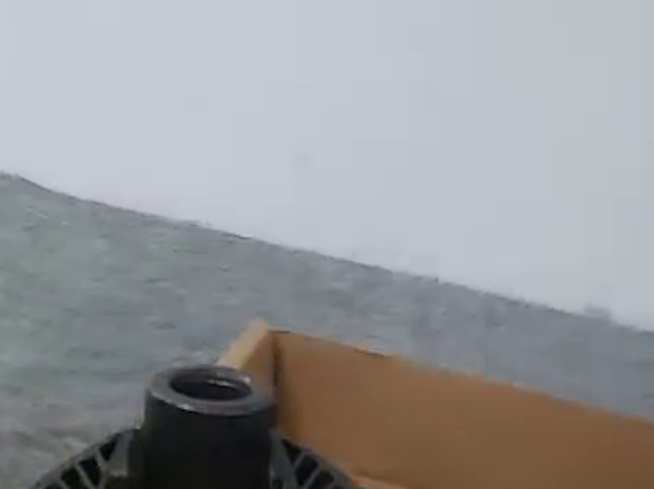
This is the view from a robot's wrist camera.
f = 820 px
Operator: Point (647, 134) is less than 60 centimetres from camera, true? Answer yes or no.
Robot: yes
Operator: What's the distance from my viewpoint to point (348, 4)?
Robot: Point (348, 4) lies at roughly 34.6 centimetres from the camera.
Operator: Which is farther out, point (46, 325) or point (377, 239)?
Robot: When point (46, 325) and point (377, 239) are compared by camera distance, the farther is point (377, 239).
